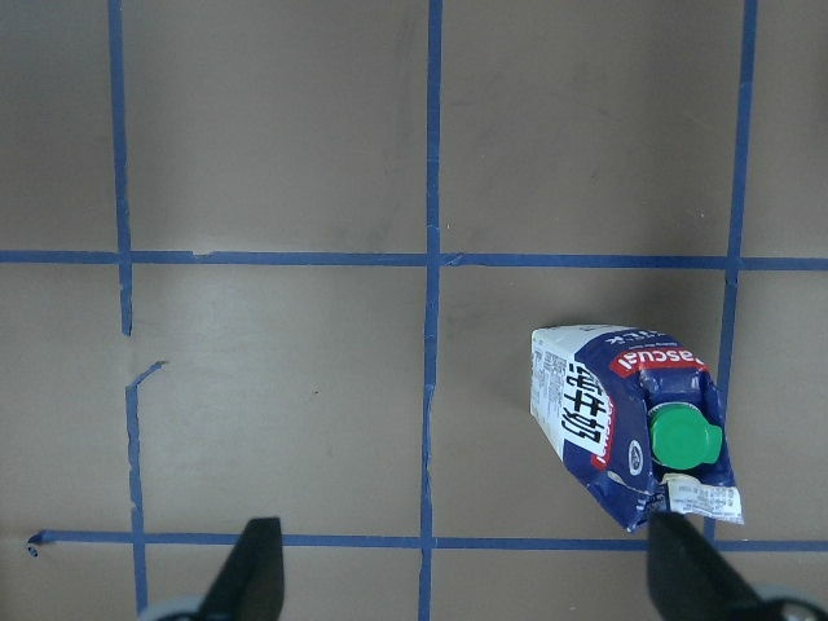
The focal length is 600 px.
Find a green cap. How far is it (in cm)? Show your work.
Position in the image: (686, 440)
Opposite edges: (651, 435), (722, 435)
Size in the image = 722 - 651 = 71 px
Physical size ≈ 3.5 cm
Depth = focal length × physical size / size in the image = 600 × 3.5 / 71 = 29.6 cm
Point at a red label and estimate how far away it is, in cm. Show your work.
Position in the image: (630, 361)
Opposite edges: (610, 364), (697, 357)
Size in the image = √((697 - 610)² + (364 - 357)²) = 87 px
Physical size ≈ 4.6 cm
Depth = focal length × physical size / size in the image = 600 × 4.6 / 87 = 31.7 cm
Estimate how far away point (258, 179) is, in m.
0.470
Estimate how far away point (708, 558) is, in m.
0.120
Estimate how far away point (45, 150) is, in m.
0.468
